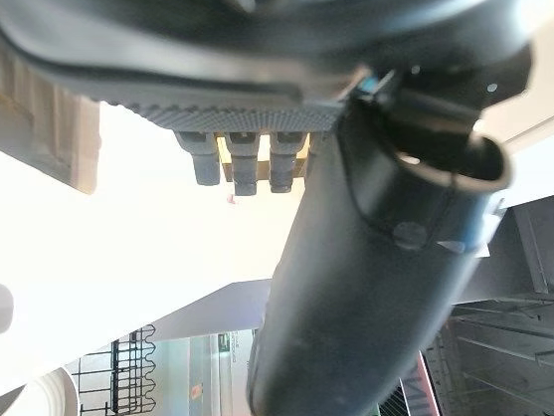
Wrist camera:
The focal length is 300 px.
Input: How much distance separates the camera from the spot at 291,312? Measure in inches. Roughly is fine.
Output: 3 in
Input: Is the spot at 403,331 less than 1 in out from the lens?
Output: No
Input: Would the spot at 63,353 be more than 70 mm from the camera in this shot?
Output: Yes
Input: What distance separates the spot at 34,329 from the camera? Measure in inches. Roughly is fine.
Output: 4 in
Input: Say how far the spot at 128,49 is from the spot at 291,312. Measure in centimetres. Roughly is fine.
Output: 6 cm
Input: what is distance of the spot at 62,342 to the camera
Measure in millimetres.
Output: 114 mm
